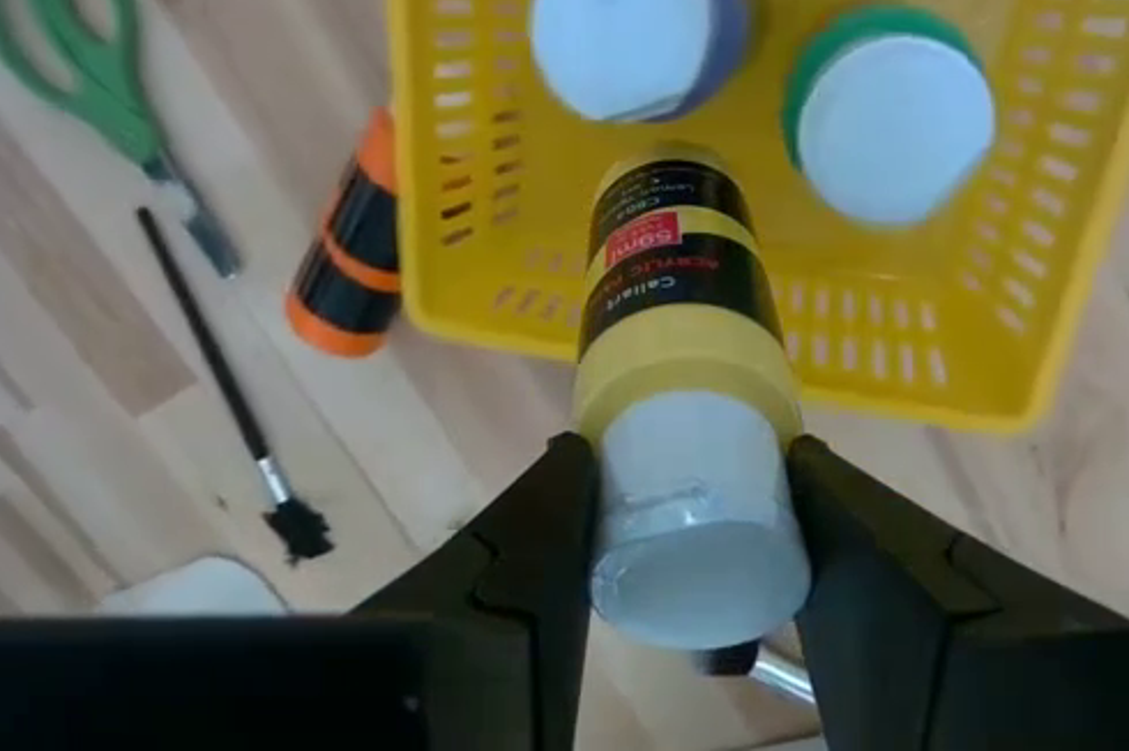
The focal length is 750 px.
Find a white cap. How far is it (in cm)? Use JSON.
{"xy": [890, 118], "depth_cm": 10.5}
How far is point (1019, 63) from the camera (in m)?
0.175
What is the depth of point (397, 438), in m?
0.284
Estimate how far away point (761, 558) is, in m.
0.086
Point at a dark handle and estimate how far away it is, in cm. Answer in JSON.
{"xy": [226, 392], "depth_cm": 29.0}
